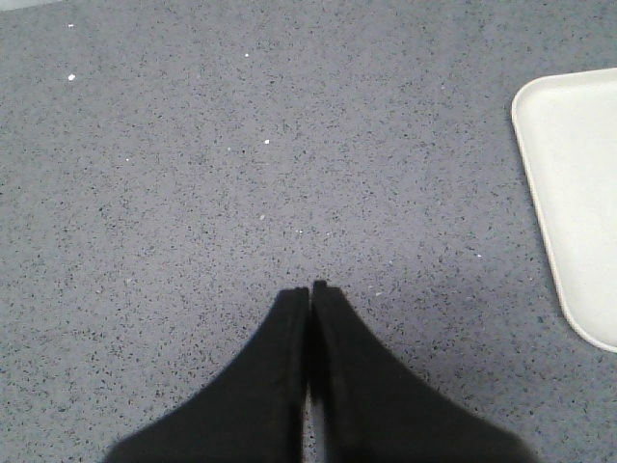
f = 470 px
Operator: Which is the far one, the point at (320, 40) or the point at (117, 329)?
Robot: point at (320, 40)
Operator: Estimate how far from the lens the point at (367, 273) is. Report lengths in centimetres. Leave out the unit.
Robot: 36.2
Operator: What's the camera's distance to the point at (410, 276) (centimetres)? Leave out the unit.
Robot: 35.5
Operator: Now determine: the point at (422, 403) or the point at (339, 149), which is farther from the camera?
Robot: point at (339, 149)
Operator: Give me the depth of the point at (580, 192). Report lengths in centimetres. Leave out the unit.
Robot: 35.9
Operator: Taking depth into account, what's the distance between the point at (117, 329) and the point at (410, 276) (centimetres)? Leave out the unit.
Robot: 23.2
